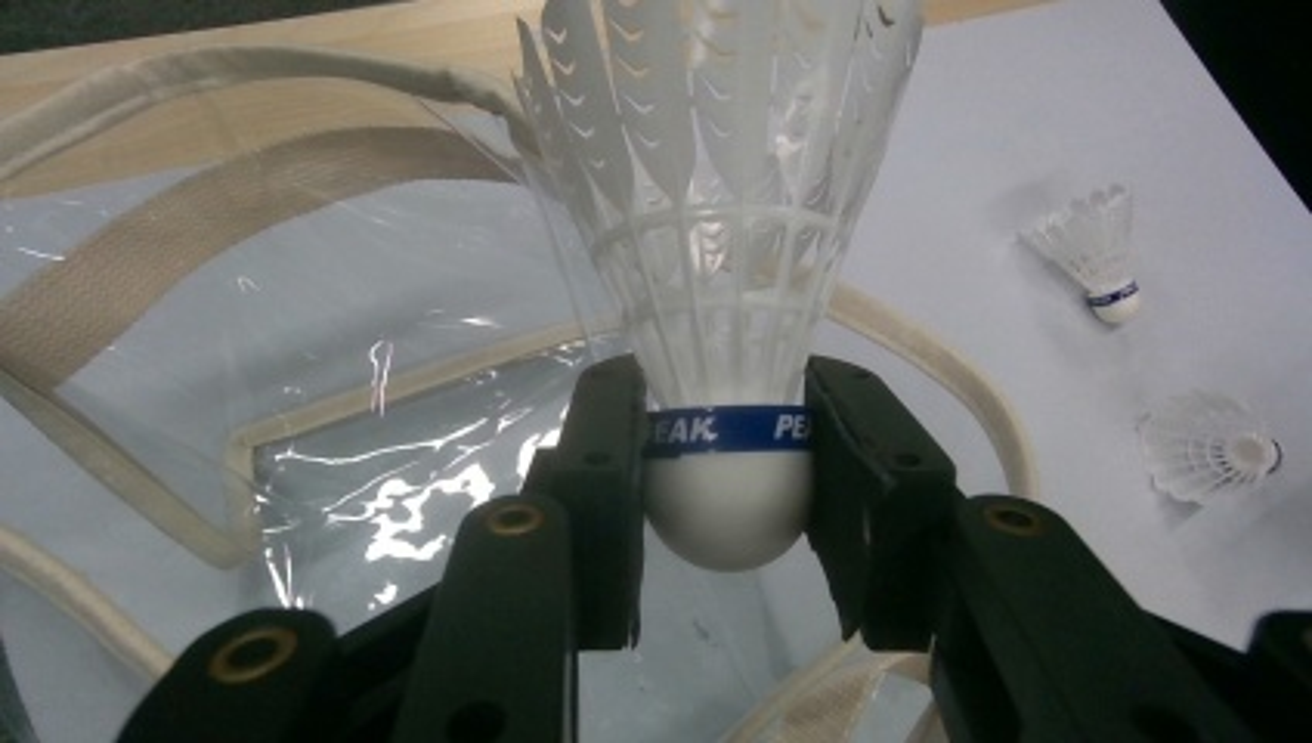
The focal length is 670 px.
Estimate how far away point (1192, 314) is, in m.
0.44
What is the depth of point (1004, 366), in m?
0.39
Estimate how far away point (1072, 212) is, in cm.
43.0
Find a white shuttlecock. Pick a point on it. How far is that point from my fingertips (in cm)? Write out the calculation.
Where the fingertips would meet: pixel (714, 416), depth ≈ 11.4 cm
White shuttlecock: pixel (1208, 444), depth ≈ 41.0 cm
Ahead = object depth - fingertip depth = 41.0 - 11.4 = 29.6 cm
Right of the fingertips ≈ 33.0 cm
Down from the fingertips ≈ 3.7 cm
Distance = √(ahead² + right² + down²) = √(29.6² + 33.0² + 3.7²) = 44.5 cm
